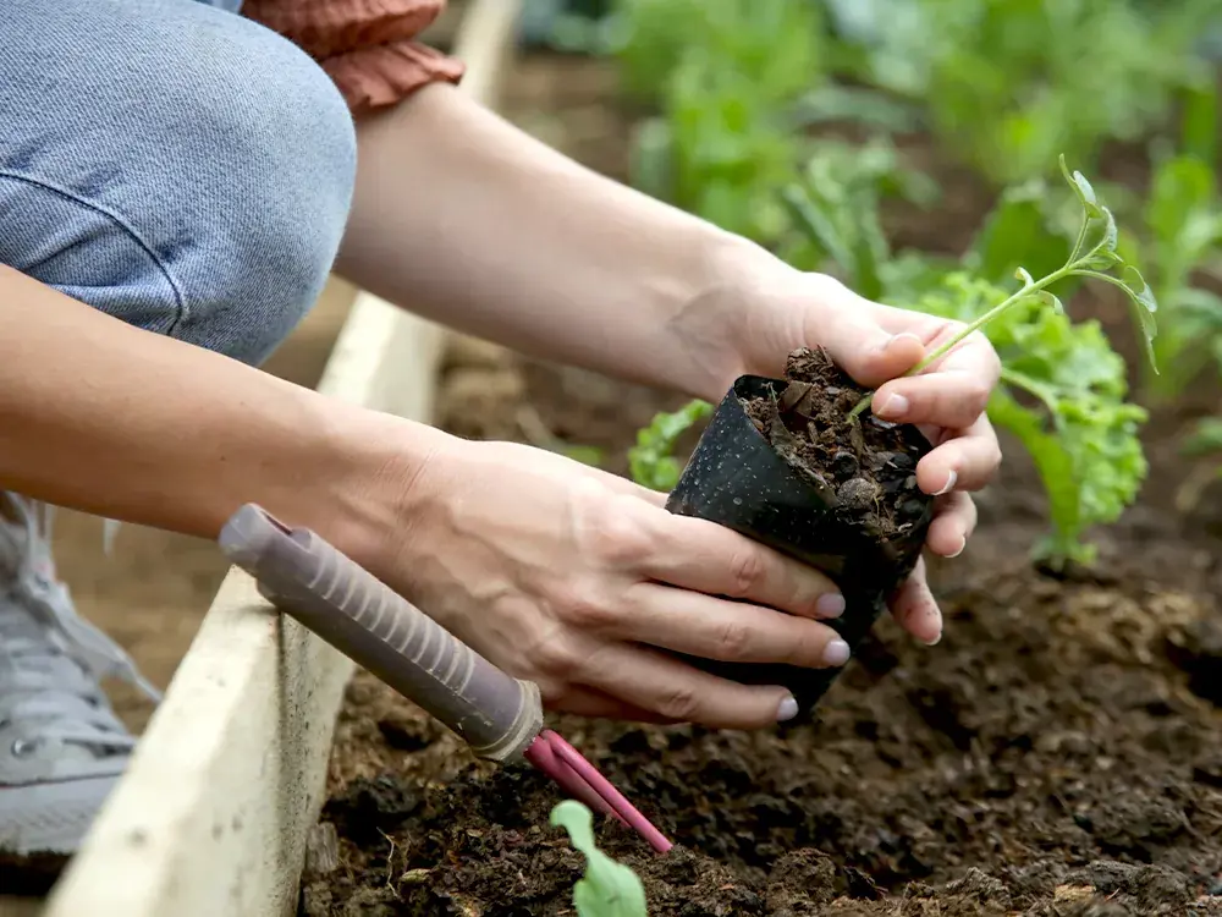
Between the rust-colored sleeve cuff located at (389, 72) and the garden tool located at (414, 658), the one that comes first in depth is the garden tool.
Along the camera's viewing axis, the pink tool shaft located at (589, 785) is 33.4 in out.
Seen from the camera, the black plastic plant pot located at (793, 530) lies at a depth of 33.0 in.
